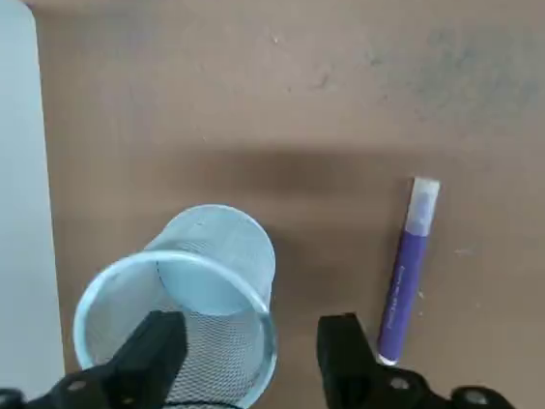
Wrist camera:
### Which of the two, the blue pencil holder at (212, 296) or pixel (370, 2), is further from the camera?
The blue pencil holder at (212, 296) is the farther one.

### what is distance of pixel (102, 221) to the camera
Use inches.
That's 9.9 inches.

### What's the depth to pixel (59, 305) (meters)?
The camera is 0.267 meters from pixel (59, 305).

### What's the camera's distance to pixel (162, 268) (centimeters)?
Close to 25.5 centimeters.

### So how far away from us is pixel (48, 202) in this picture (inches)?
Looks like 9.8 inches.

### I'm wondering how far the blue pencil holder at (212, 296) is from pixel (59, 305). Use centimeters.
Somewhere around 11.2 centimeters.

